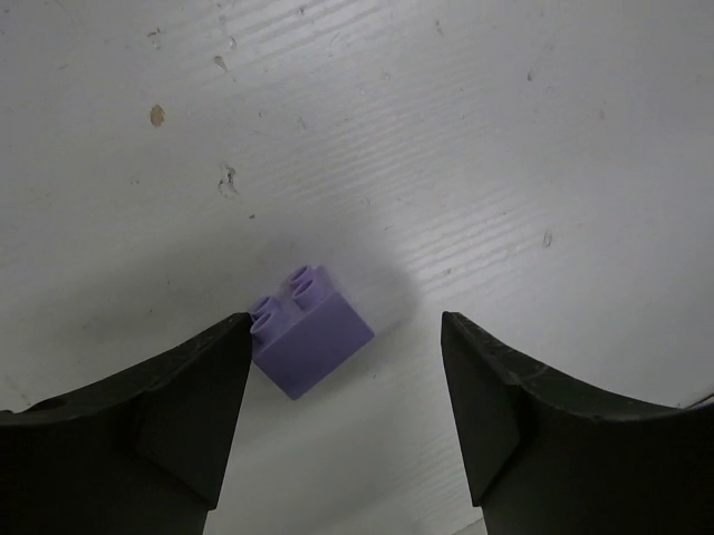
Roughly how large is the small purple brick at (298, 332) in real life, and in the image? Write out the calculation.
Actual size ≈ 3.4 cm
Opposite edges: (258, 366), (343, 297)
Apparent size = sqrt((343 - 258)^2 + (366 - 297)^2) = 109 px
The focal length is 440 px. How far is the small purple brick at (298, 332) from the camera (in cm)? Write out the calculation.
Depth = focal length * actual size / apparent size = 440 * 3.4 / 109 = 13.7 cm
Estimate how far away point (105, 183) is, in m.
0.130
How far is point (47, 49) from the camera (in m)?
0.119
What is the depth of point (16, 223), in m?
0.128
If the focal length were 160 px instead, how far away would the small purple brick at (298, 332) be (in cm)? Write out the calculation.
Depth = focal length * actual size / apparent size = 160 * 3.4 / 109 = 5.0 cm
